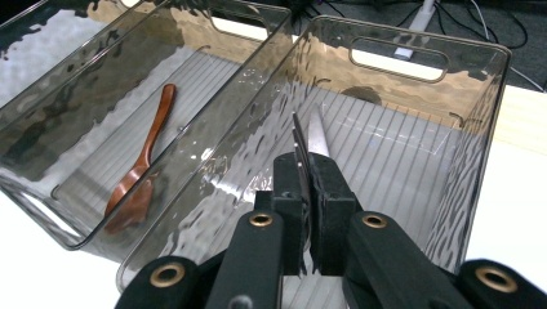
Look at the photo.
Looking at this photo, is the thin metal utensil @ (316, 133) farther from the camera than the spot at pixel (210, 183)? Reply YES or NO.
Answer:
YES
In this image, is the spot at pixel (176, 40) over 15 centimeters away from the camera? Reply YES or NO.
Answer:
YES
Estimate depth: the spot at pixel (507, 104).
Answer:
27.7 centimeters
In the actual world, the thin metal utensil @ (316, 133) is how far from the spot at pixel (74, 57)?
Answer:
25.8 centimeters
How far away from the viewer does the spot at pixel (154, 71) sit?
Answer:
34.4 centimeters
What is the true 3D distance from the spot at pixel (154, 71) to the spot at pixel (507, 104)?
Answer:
38.9 centimeters
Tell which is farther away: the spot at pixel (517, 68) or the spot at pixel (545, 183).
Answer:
the spot at pixel (517, 68)
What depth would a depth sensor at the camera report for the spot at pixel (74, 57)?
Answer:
28.4 centimeters
